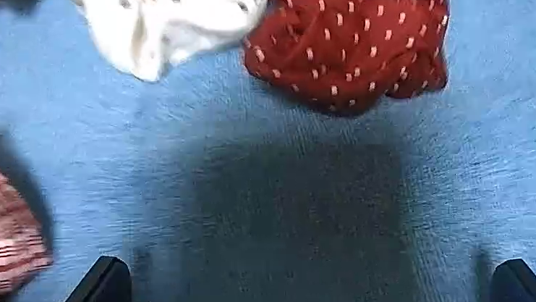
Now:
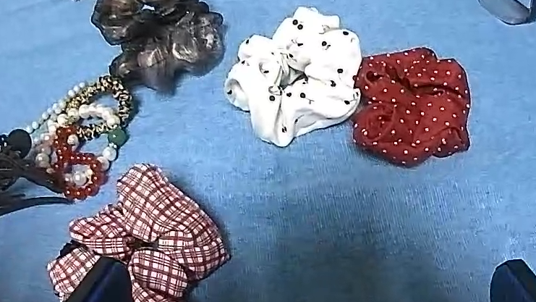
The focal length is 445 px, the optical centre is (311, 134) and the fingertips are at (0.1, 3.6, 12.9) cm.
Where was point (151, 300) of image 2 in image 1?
out of view
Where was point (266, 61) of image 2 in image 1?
out of view
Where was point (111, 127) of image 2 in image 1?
out of view
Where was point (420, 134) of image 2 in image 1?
[361, 58]
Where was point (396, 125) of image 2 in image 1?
[316, 42]
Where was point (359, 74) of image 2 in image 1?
out of view
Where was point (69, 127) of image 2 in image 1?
out of view
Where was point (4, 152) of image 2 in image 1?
out of view
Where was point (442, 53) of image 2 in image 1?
out of view
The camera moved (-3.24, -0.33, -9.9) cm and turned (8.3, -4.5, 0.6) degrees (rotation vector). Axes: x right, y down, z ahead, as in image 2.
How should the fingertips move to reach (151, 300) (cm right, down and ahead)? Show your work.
Match in image 1: out of view, so can't triangulate
Depth ≈ 17.6 cm
Right of the camera ≈ -7.0 cm
Down from the camera ≈ 7.3 cm
From the fingertips = (right, down, depth) - fingertips = (-7.0, 7.3, 17.6) - (0.1, 3.6, 12.9) = (-7.1, 3.7, 4.7) cm
Is that point where the fingertips would close? no
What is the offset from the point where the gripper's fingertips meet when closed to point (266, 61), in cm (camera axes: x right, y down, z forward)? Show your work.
Match in image 1: out of view, so can't triangulate
Depth ≈ 26.0 cm
Right of the camera = (x - centre x) · depth / focal length = (266 - 311) · 26.0 / 445 = -2.6 cm
Down from the camera = (y - centre y) · depth / focal length = (61 - 134) · 26.0 / 445 = -4.3 cm
From the fingertips = (right, down, depth) - fingertips = (-2.6, -4.3, 26.0) - (0.1, 3.6, 12.9) = (-2.7, -7.9, 13.1) cm
Is that point where the fingertips would close? no
